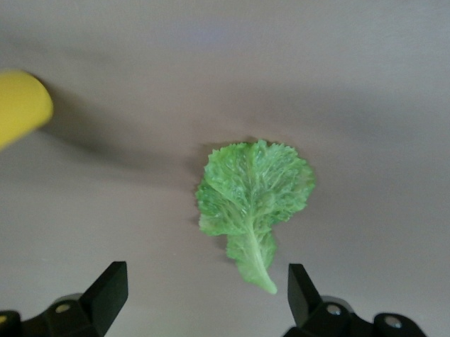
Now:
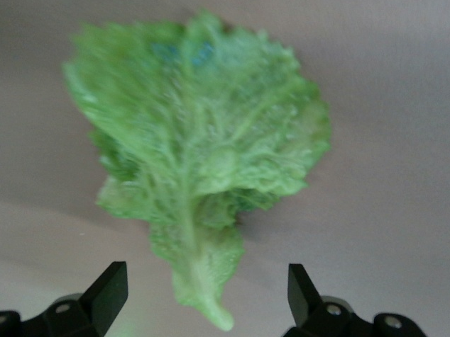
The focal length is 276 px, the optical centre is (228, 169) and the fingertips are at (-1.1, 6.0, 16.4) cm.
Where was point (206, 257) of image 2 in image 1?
[259, 251]
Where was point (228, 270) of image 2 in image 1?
[269, 259]
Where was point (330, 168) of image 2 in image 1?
[316, 195]
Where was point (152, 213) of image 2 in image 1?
[233, 229]
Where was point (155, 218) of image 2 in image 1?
[234, 232]
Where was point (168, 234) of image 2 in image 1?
[239, 241]
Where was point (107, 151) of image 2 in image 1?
[202, 201]
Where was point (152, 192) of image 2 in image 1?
[230, 219]
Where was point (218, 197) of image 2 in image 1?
[262, 217]
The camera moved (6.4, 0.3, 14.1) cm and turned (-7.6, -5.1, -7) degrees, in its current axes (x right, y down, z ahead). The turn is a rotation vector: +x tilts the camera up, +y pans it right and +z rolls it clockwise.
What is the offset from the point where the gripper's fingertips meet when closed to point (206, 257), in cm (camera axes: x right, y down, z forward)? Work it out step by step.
Same point in image 1: (259, 251)
Lens distortion: small
With the camera's turn undone = (259, 251) rotated by (7.6, 5.1, 7) degrees = (275, 218)
Disparity in x = 275 - 206 = 69 px
Pixels from centre = 275 - 228 = 47 px
Depth = (focal length × move right - pixels from centre × move ahead) / disparity = (276 × 6.4 - 47 × 14.1) / 69 = (1766.4 - 662.7) / 69 = 1103.7 / 69 = 16.0 cm
Right of the camera = (x - centre x) × depth / focal length = (206 - 228) × 16.0 / 276 = -1.3 cm
Down from the camera = (y - centre y) × depth / focal length = (257 - 169) × 16.0 / 276 = 5.1 cm
From the fingertips = (right, down, depth) - fingertips = (-1.3, 5.1, 16.0) - (-1.1, 6.0, 16.4) = (-0.2, -0.9, -0.4) cm
Between the fingers? yes
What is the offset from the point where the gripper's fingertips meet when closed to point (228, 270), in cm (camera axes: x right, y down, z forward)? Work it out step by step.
Same point in image 1: (269, 259)
Lens distortion: small
With the camera's turn undone = (269, 259) rotated by (7.6, 5.1, 7) degrees = (284, 227)
Disparity in x = 284 - 228 = 56 px
Pixels from centre = 284 - 228 = 56 px
Depth = (focal length × move right - pixels from centre × move ahead) / disparity = (276 × 6.4 - 56 × 14.1) / 56 = (1766.4 - 789.6) / 56 = 976.8 / 56 = 17.4 cm
Right of the camera = (x - centre x) × depth / focal length = (228 - 228) × 17.4 / 276 = 0.0 cm
Down from the camera = (y - centre y) × depth / focal length = (270 - 169) × 17.4 / 276 = 6.4 cm
From the fingertips = (right, down, depth) - fingertips = (0.0, 6.4, 17.4) - (-1.1, 6.0, 16.4) = (1.1, 0.4, 1.0) cm
Between the fingers? maybe
